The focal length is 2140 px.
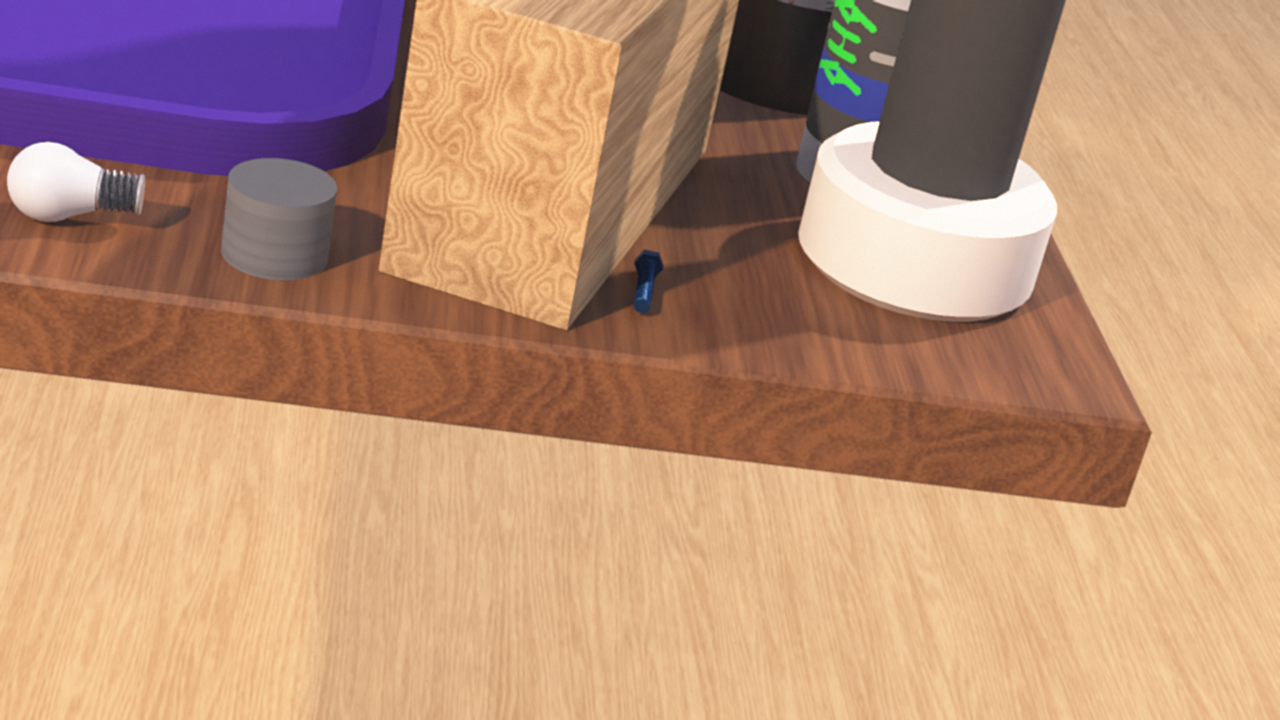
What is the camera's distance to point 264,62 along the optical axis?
716 millimetres

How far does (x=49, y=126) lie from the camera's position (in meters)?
0.633

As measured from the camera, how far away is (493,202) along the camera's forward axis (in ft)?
1.931

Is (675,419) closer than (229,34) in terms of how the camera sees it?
Yes

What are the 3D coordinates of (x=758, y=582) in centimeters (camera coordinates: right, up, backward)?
(10.0, -18.8, -181.4)

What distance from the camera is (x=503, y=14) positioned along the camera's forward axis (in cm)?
56.4

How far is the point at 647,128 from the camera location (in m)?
0.622

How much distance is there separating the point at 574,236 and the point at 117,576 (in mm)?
1158

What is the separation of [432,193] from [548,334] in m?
0.050

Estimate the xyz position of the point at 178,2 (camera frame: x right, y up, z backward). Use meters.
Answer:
(-0.161, 0.125, -0.748)

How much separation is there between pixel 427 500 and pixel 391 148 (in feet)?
3.822

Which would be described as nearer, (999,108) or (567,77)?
(567,77)

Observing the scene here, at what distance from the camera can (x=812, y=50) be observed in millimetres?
760

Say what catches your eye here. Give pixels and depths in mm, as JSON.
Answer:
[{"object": "cylinder", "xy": [278, 219], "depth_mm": 585}]

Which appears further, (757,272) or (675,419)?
(757,272)

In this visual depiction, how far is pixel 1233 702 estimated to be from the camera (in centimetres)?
179.0

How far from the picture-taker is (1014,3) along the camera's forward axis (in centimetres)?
61.2

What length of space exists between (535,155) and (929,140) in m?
0.128
